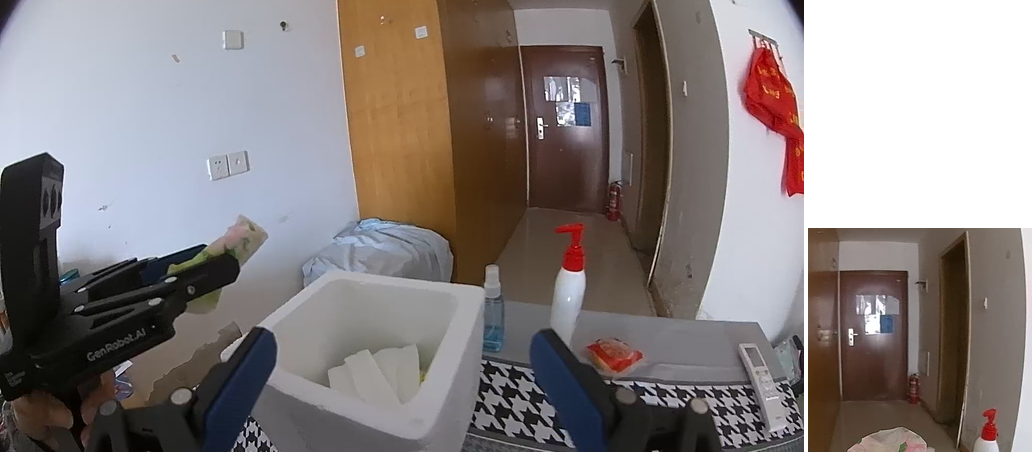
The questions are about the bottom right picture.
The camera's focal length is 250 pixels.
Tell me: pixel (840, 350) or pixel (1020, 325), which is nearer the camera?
Pixel (1020, 325)
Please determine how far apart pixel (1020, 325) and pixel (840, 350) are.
2.86 metres
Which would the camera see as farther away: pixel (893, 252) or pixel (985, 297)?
Pixel (893, 252)
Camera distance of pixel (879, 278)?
3.85 metres
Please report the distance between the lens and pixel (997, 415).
1.68 metres
